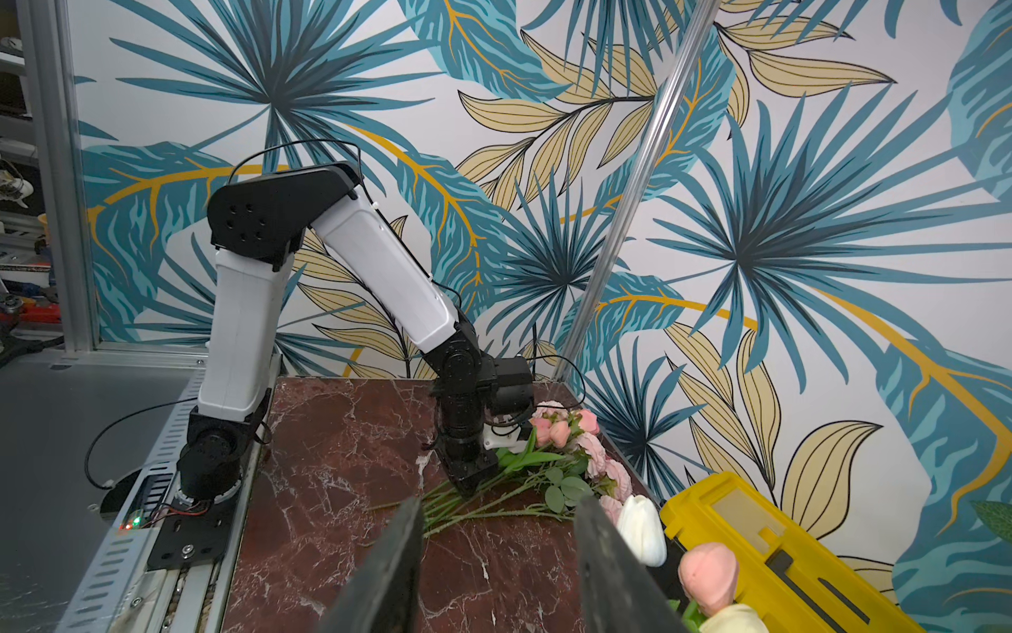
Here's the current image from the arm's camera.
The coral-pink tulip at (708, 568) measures 4.0 centimeters across.
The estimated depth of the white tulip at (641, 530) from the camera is 25.6 centimeters.
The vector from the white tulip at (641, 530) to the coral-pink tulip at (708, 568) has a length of 4.6 centimeters.
